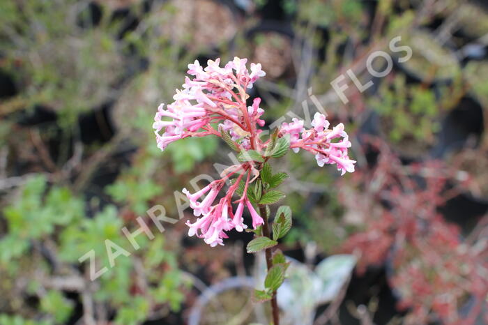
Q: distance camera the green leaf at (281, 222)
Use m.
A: 0.213 m
